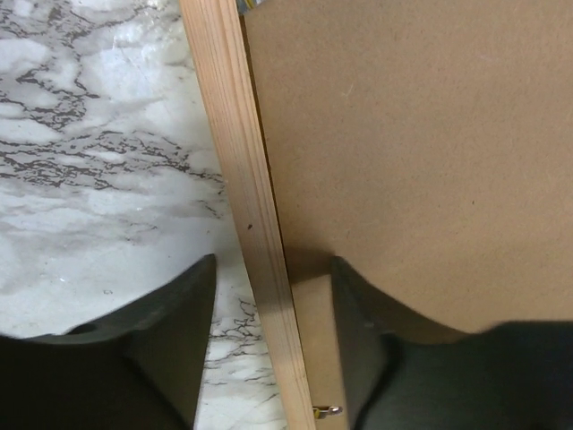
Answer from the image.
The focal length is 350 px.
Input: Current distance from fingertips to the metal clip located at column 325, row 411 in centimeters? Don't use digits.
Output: eleven centimetres
